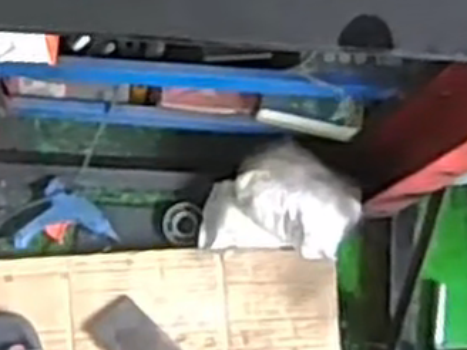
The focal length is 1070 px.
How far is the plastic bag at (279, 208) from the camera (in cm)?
140.1
